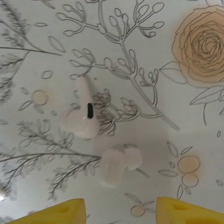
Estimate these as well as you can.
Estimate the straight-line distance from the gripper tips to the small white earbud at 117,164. 0.035m
